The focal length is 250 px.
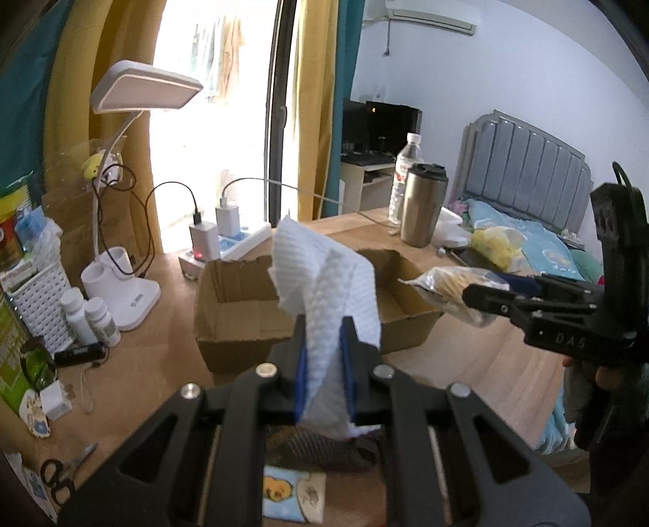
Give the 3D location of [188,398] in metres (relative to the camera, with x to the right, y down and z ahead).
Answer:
(-0.041, 0.042, 0.060)

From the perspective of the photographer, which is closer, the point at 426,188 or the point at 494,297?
the point at 494,297

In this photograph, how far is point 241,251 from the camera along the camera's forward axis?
0.422 metres

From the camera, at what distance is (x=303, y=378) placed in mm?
83

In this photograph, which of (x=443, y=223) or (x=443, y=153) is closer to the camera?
(x=443, y=223)

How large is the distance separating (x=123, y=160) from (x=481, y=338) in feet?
2.243

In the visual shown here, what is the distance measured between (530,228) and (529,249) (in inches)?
20.36

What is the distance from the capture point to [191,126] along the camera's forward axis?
1283 millimetres

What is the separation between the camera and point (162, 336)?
0.837ft

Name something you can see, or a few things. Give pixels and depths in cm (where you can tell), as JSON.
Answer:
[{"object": "grey headboard", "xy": [527, 170]}, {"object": "open cardboard box", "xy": [239, 320], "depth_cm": 28.8}, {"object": "bag", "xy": [446, 286], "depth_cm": 18.9}, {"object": "folded white textured cloth", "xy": [325, 284], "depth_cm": 11.6}, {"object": "white basket", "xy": [41, 300]}, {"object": "wooden worktop", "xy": [467, 357], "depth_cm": 26.4}]

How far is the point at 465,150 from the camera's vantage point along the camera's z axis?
5.675 ft

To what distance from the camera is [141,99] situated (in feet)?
0.453

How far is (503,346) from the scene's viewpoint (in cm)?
27.2

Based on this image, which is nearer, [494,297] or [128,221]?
[494,297]

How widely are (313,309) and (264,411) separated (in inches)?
2.06

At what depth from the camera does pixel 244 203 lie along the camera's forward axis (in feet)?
5.283

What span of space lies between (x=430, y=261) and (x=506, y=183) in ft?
6.581

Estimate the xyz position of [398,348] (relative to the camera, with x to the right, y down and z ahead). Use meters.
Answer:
(0.089, 0.100, 0.268)
